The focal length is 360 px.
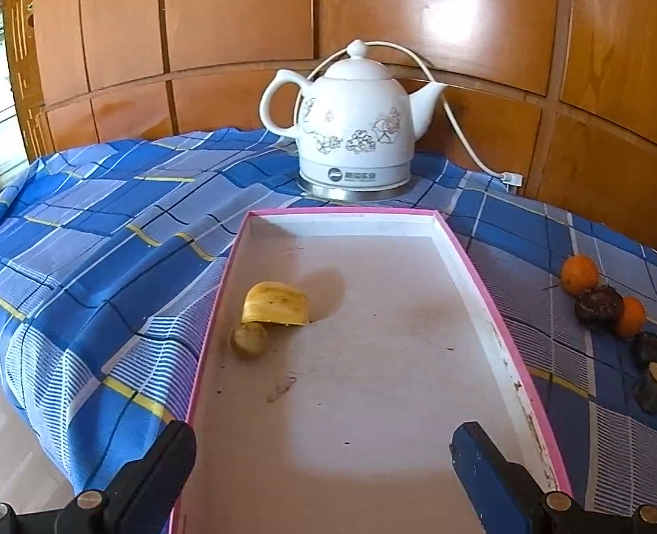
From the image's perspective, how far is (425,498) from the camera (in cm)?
14.9

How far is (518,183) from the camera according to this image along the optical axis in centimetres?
48.8

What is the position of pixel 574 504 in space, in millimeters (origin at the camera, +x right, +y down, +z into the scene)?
(60, 53, 57)

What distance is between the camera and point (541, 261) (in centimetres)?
34.2

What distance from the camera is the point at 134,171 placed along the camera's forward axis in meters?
0.586

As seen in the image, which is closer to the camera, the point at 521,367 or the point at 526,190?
the point at 521,367

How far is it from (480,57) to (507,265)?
33.8 cm

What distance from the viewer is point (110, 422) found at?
0.607 feet

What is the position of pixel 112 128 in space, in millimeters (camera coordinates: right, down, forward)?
(-604, -421, 855)

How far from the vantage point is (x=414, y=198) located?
444 mm

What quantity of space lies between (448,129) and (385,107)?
0.197 m

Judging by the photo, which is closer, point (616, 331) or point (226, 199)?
point (616, 331)

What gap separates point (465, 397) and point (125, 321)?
0.248m

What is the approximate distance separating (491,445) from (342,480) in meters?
0.099

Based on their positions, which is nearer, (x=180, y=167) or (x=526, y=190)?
(x=526, y=190)

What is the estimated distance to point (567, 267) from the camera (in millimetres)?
296

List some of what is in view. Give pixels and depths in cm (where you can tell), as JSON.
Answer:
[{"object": "blue checked tablecloth", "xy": [101, 242]}, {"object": "yellow banana chunk", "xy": [276, 302], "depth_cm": 23.3}]

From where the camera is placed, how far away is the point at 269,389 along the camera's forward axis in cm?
20.6
